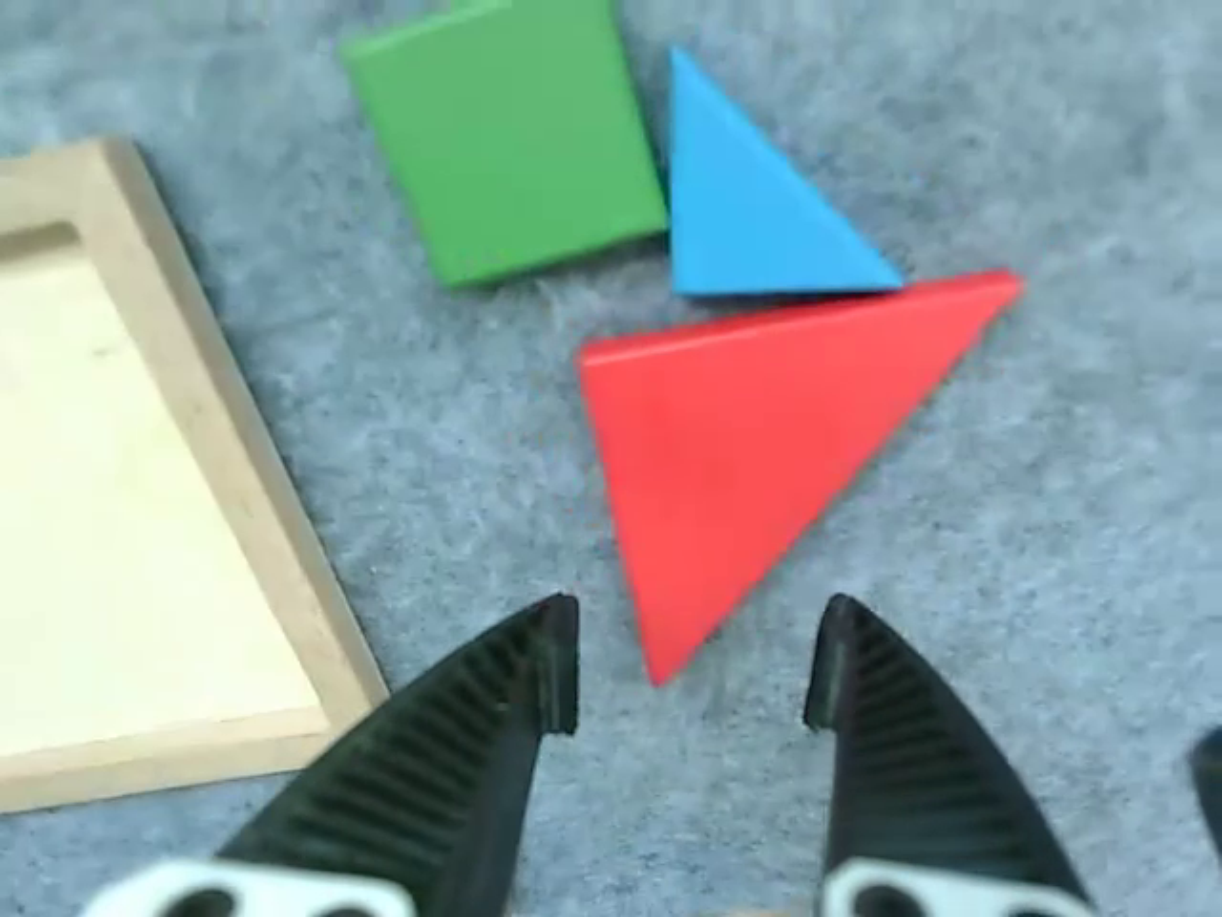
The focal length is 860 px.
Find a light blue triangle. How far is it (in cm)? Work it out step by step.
Pixel: (749, 201)
Opposite edges: (673, 277), (790, 163)
Size in pixels = √((790 − 673)² + (277 − 163)²) = 163 px
Physical size ≈ 2.2 cm
Distance = focal length × physical size / size in pixels = 860 × 2.2 / 163 = 11.6 cm
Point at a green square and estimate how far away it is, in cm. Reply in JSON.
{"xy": [510, 134], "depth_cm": 11.6}
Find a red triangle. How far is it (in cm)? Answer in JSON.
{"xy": [764, 430], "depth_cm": 13.7}
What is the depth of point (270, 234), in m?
0.133
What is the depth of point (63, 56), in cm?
12.2
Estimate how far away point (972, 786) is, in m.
0.087
